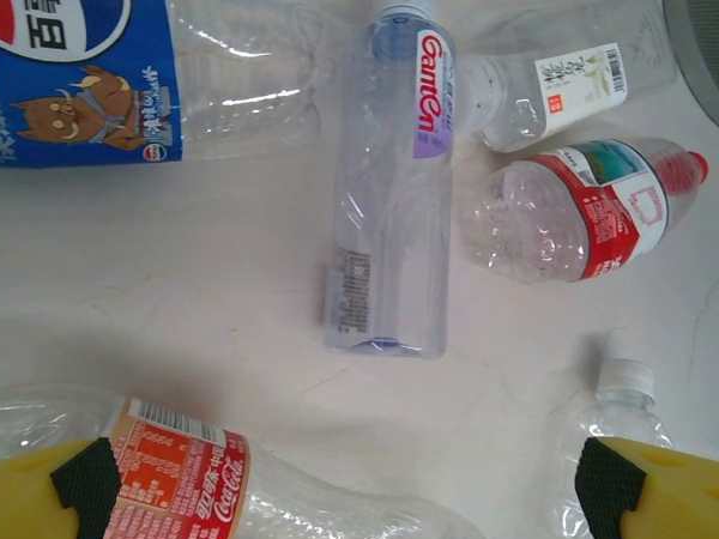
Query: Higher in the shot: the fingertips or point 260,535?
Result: In the shot, the fingertips appear higher than point 260,535.
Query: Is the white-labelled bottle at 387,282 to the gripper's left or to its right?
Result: Right.
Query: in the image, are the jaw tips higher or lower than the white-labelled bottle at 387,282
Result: The jaw tips are lower in the image.
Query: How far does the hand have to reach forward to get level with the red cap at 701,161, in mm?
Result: Still 286 millimeters.
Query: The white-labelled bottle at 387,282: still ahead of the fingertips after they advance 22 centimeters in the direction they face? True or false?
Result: False
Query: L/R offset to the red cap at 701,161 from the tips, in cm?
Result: Close to 26.8 centimeters to the right.
